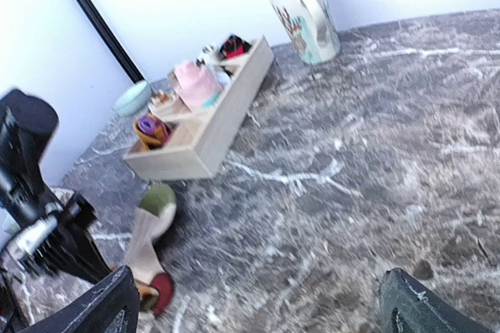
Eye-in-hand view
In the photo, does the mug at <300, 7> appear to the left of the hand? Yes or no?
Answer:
no
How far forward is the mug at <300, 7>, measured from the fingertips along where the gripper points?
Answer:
0.386 m along the approach axis.
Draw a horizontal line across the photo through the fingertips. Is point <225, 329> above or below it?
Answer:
Point <225, 329> appears below the fingertips in the photo.
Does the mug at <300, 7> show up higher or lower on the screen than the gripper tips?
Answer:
The mug at <300, 7> is higher in the 2D image.
